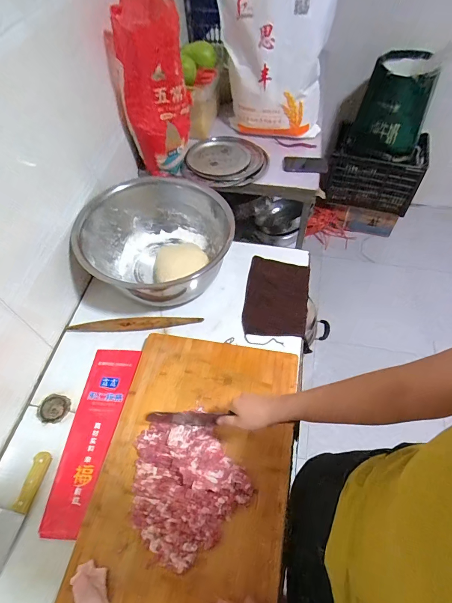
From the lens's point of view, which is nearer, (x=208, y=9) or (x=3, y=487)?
(x=3, y=487)

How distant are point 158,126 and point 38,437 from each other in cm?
93.1

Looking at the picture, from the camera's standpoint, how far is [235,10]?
113.7 cm

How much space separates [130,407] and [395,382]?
20.88 inches

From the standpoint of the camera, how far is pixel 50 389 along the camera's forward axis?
0.76 m

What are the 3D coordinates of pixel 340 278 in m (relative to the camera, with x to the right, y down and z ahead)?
(0.706, -0.109, 1.981)

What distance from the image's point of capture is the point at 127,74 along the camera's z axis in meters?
0.98

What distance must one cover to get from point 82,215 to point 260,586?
914mm

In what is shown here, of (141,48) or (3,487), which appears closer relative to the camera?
(3,487)

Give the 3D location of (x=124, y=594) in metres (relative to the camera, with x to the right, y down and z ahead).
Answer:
(-0.170, 0.492, 0.467)

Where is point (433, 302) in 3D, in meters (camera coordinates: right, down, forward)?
(1.259, 0.037, 1.889)

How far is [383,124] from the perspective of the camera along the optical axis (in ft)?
5.41

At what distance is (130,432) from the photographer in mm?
646

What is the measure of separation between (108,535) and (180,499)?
0.456 feet

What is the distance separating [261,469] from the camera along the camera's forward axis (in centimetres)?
59.3

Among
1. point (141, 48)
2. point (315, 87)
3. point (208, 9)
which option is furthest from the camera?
point (208, 9)

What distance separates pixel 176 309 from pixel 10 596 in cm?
65.1

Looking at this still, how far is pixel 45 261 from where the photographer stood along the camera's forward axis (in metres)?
1.27

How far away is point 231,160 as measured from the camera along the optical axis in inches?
48.20

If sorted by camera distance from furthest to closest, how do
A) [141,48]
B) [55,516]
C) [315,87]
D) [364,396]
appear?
[315,87] → [141,48] → [55,516] → [364,396]

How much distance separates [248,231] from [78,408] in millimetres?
1045

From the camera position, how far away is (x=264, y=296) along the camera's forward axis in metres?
0.93

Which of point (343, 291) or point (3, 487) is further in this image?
point (343, 291)
